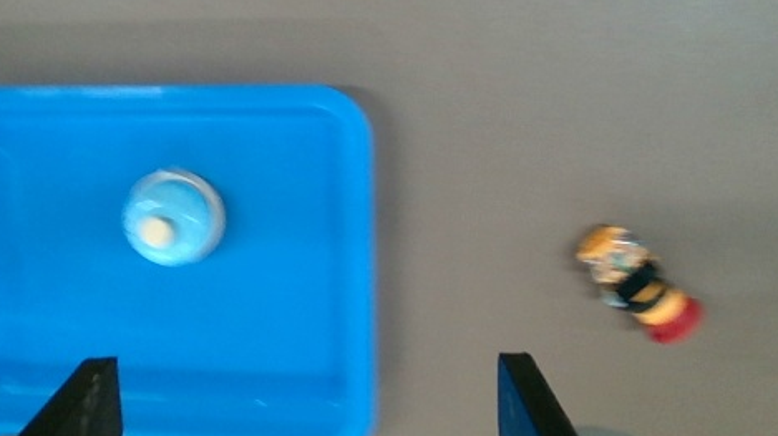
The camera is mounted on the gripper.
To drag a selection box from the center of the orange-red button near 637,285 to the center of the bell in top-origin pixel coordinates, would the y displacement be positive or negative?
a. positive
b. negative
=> b
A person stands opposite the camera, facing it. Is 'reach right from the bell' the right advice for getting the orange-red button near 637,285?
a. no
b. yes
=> a
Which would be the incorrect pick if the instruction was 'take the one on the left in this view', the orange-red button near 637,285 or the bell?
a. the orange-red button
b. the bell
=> a
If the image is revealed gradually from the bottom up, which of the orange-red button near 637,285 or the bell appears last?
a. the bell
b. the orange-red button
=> a
